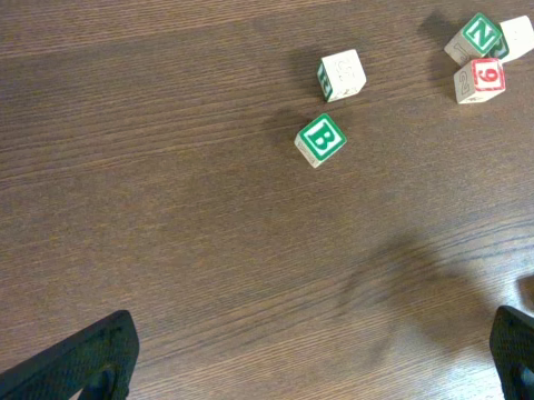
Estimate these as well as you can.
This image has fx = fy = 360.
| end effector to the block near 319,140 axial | 21.1 centimeters |
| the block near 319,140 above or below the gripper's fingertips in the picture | above |
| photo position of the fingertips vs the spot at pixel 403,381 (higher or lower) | higher |
